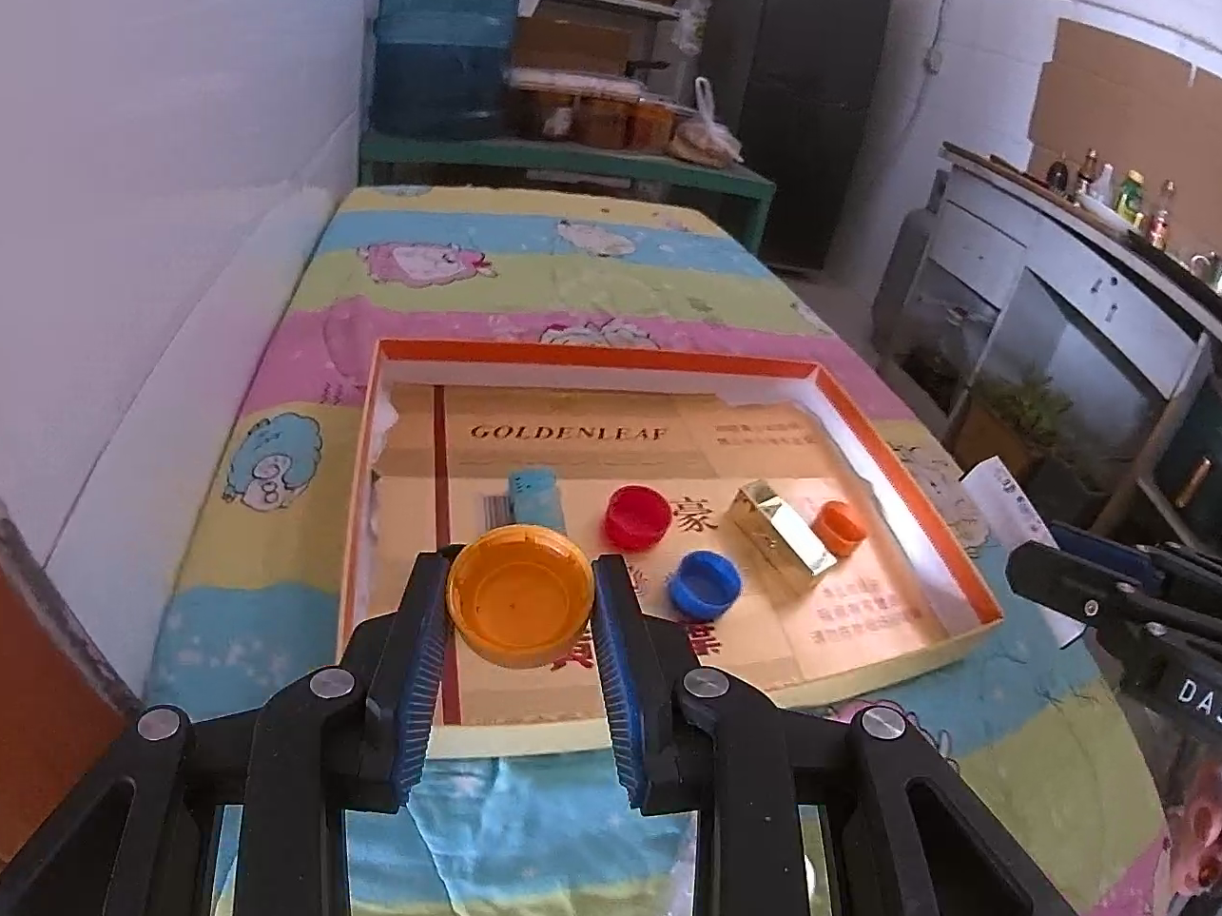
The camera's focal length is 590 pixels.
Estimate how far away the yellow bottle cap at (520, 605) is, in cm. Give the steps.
True size ≈ 3.0 cm
Opposite edges: (520, 524), (520, 667)
Apparent size = 667 − 524 = 143 px
Distance from the camera = focal length × true size / apparent size = 590 × 3.0 / 143 = 12.4 cm
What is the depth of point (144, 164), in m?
0.180
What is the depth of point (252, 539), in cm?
24.1
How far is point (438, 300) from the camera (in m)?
0.455
